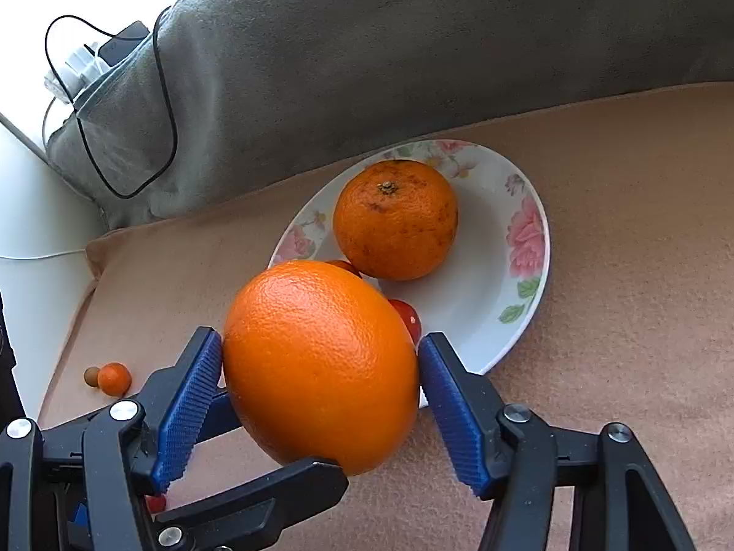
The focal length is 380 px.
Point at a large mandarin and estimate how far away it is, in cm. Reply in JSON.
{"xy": [395, 219], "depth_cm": 19.0}
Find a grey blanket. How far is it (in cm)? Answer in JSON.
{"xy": [437, 5], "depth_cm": 18.0}
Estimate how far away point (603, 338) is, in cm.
13.7
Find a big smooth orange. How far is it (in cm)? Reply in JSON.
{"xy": [322, 365], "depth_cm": 9.5}
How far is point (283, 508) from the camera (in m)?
0.082
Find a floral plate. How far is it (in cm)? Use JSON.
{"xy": [523, 245], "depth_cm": 16.9}
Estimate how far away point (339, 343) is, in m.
0.098
